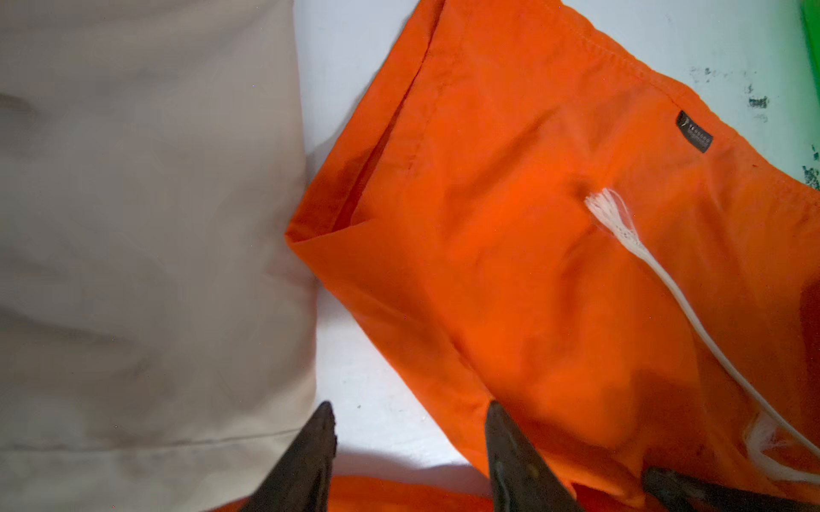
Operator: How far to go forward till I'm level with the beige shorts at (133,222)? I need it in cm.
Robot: 5.1 cm
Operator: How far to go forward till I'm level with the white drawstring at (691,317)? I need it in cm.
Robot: 9.9 cm
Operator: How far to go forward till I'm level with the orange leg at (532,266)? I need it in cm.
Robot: 9.2 cm
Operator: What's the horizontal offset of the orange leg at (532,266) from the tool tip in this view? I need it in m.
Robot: right 0.078 m
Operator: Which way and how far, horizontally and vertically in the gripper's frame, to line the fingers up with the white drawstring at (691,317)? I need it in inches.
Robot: right 8.0 in; down 1.8 in
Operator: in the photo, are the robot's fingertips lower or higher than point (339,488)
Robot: higher
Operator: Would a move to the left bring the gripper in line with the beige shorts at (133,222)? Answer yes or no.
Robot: yes
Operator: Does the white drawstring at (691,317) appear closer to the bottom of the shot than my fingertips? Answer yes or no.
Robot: no
